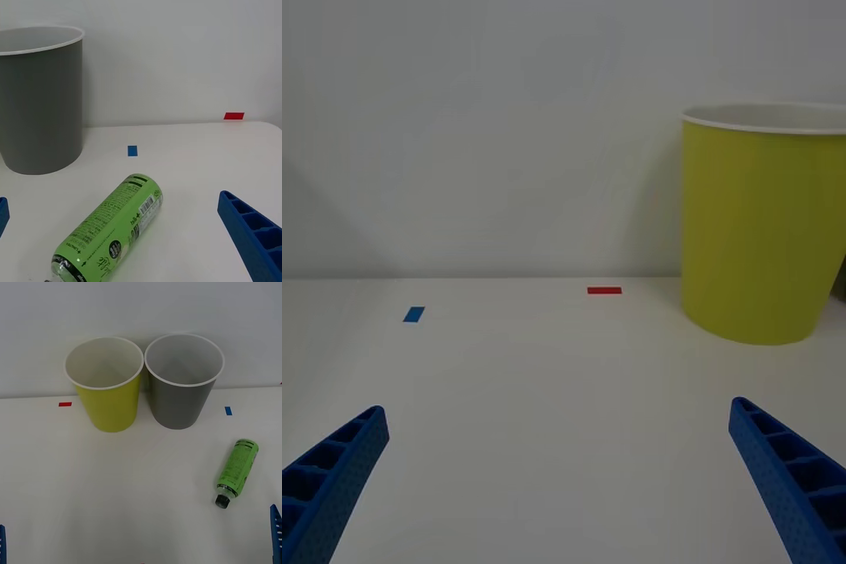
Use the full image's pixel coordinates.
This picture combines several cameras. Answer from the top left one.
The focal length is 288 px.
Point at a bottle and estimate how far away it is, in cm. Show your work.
Position in the image: (111, 229)
Edges: (72, 231), (118, 265)
Size in pixels = √((118 - 72)² + (265 - 231)²) = 57 px
Actual size ≈ 6.4 cm
Distance = focal length · actual size / size in pixels = 288 · 6.4 / 57 = 32.3 cm
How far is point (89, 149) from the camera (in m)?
0.58
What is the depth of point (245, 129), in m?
0.63
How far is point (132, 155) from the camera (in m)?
0.56
